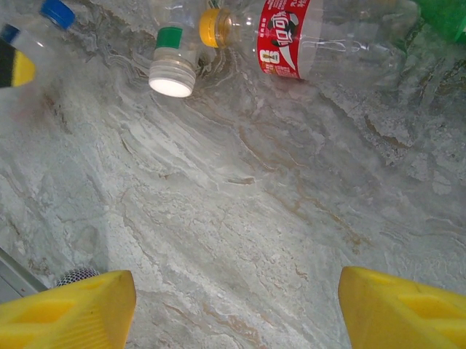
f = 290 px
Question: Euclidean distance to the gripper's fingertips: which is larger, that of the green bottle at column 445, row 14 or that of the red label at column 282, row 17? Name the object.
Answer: green bottle

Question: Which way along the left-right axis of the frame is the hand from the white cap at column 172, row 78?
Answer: right

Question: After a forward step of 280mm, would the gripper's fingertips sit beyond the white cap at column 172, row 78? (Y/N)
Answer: Y

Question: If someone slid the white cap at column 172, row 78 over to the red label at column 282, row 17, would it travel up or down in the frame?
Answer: up

